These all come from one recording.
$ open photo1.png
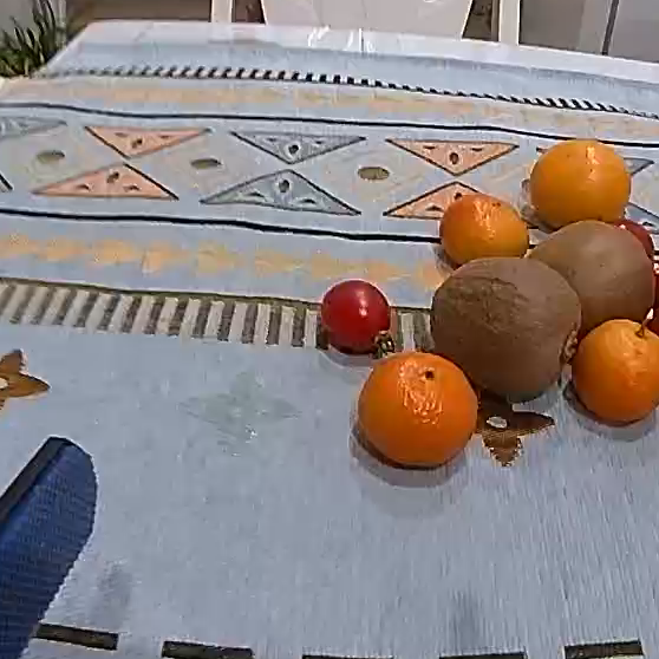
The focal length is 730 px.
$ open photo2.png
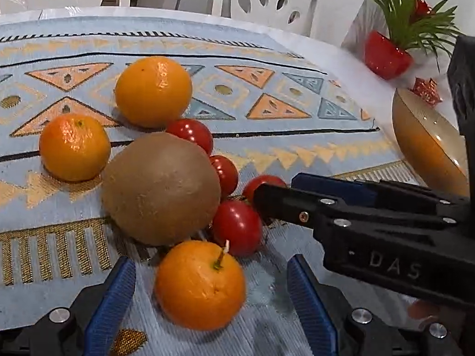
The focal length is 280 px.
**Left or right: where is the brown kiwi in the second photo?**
left

